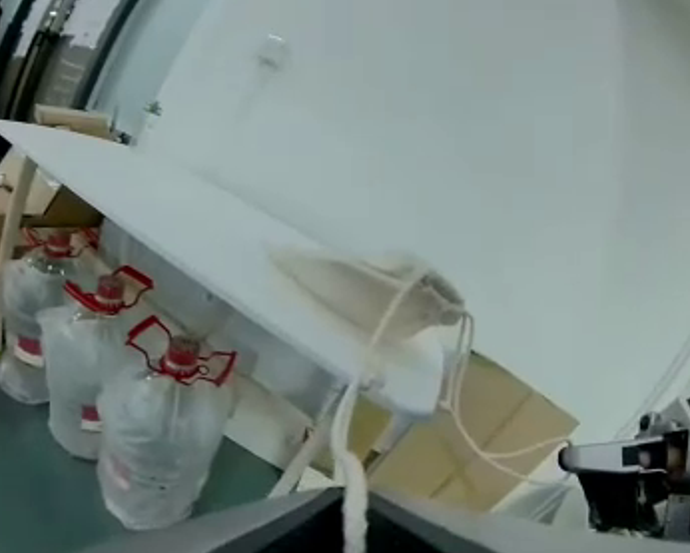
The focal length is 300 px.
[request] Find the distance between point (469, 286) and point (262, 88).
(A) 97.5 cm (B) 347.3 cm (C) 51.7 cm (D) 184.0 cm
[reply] (A) 97.5 cm
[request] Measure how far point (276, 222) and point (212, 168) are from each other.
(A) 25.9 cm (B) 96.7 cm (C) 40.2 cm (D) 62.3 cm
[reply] (C) 40.2 cm
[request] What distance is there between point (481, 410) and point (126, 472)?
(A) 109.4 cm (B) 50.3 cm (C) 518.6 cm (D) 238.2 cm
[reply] (A) 109.4 cm
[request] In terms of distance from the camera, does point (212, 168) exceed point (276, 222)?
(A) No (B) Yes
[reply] (B) Yes
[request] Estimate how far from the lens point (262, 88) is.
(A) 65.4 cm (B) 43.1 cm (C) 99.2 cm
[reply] (C) 99.2 cm
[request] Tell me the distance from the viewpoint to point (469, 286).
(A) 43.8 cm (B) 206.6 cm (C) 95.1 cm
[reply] (C) 95.1 cm
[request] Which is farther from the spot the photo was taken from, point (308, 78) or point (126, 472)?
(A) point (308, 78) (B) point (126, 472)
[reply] (A) point (308, 78)
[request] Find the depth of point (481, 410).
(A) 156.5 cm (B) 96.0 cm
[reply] (B) 96.0 cm
